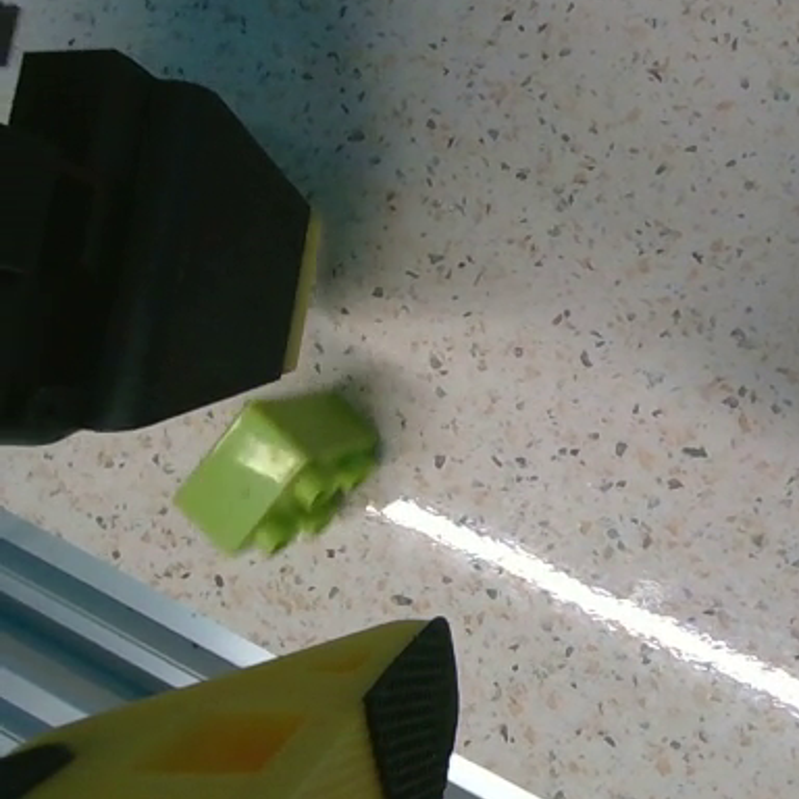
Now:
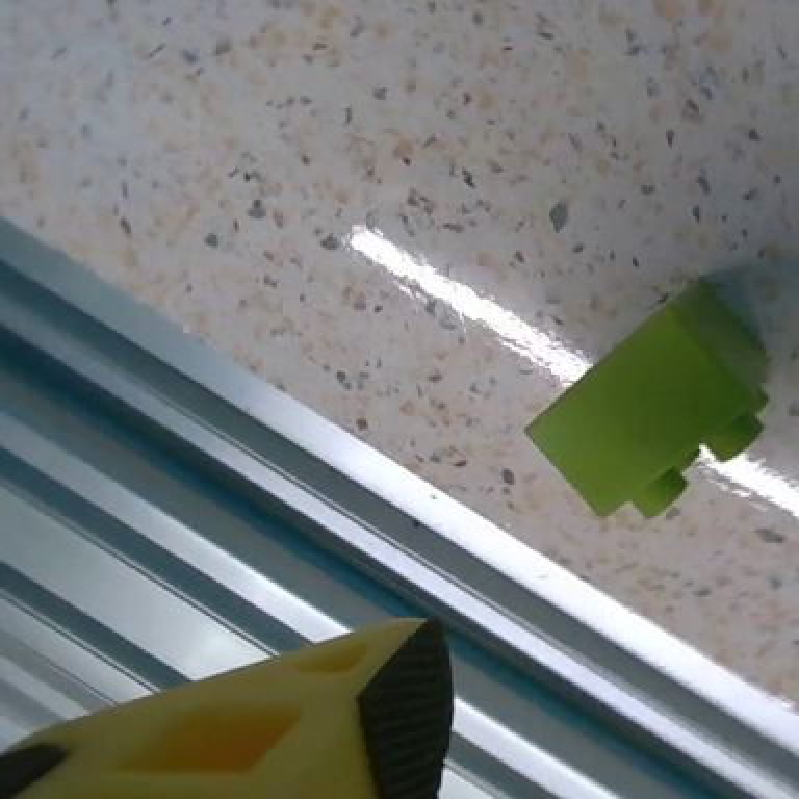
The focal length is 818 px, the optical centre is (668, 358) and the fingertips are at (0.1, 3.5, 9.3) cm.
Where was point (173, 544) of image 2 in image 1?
out of view
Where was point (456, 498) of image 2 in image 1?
[185, 604]
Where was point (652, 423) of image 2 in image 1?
[250, 483]
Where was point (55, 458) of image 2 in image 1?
out of view
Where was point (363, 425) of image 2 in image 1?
[116, 555]
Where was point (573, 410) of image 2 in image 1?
[198, 486]
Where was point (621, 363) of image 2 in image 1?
[224, 451]
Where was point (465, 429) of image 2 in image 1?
[186, 548]
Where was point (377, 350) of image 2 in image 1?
[123, 496]
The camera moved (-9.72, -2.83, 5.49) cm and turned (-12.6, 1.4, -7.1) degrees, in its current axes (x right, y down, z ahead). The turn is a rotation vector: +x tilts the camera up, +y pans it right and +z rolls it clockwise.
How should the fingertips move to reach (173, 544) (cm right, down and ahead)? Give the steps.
Same point in image 1: out of view, so can't triangulate
Depth by eye ≈ 18.6 cm
Right of the camera ≈ -11.4 cm
Down from the camera ≈ 4.3 cm
Offset = (right, down, depth) − fingertips = (-11.4, 4.3, 18.6) − (0.1, 3.5, 9.3) = (-11.5, 0.8, 9.3) cm
Between the fingers? no
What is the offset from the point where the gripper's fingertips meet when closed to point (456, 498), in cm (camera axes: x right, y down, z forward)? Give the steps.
Same point in image 1: (185, 604)
Lens distortion: small
Corrected for the turn = (185, 604) rotated by (12.6, -1.4, 7.1) degrees = (159, 359)
Disparity in x = 159 − 456 = -297 px
Pixels from centre = 159 − 668 = -509 px
Depth = (focal length × move right − pixels from centre × move ahead) ÷ disparity = (818 × (-9.72) − (-509) × 5.49) ÷ (-297) = (-7950.96 − (-2794.41)) ÷ (-297) = -5156.55 ÷ (-297) = 17.4 cm
Right of the camera = (x − centre x) × depth ÷ focal length = (456 − 668) × 17.4 ÷ 818 = -4.5 cm
Down from the camera = (y − centre y) × depth ÷ focal length = (498 − 358) × 17.4 ÷ 818 = 3.0 cm
Offset = (right, down, depth) − fingertips = (-4.5, 3.0, 17.4) − (0.1, 3.5, 9.3) = (-4.6, -0.5, 8.1) cm
Between the fingers? no
